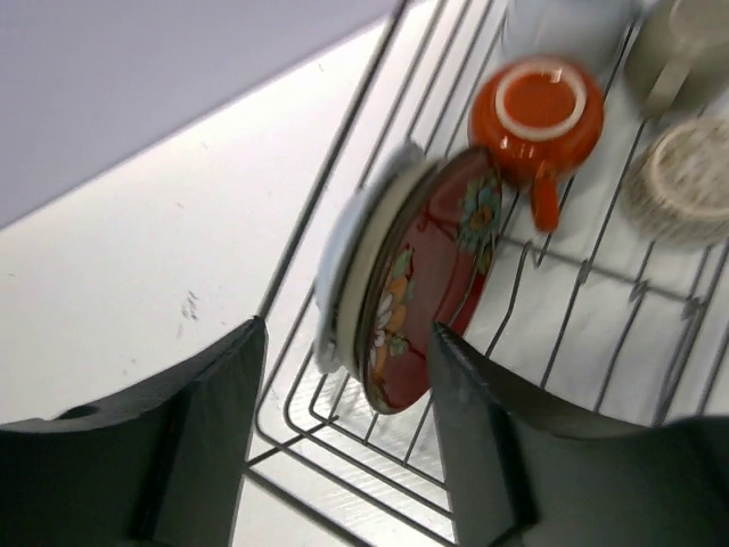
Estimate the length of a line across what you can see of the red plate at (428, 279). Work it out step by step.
Actual size ≈ 15.2 cm
Edge pixels: (377, 411), (479, 147)
Apparent size = √((479 - 377)² + (411 - 147)²) = 283 px
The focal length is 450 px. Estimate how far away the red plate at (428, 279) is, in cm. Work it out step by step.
Depth = focal length · actual size / apparent size = 450 · 15.2 / 283 = 24.2 cm
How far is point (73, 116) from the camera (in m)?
0.379
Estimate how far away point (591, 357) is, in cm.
30.3
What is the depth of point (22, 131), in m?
0.375
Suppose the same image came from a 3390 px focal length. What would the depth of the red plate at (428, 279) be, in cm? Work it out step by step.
Depth = focal length · actual size / apparent size = 3390 · 15.2 / 283 = 182.1 cm
